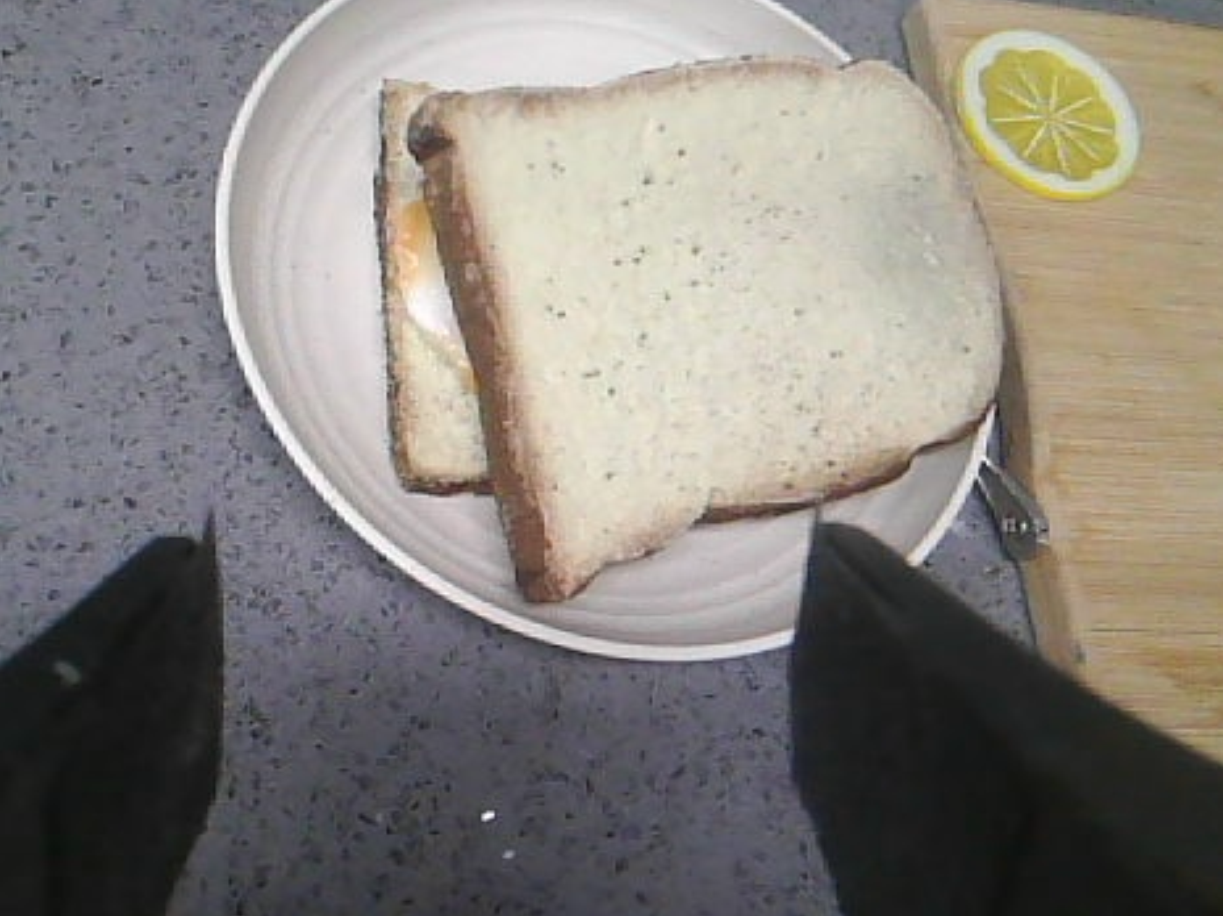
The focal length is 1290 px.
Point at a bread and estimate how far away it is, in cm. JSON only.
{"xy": [721, 272], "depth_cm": 30.0}
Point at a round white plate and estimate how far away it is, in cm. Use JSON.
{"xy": [511, 9], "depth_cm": 36.4}
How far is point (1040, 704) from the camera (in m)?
0.083
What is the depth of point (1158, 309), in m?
0.370
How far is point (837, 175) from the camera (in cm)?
31.9
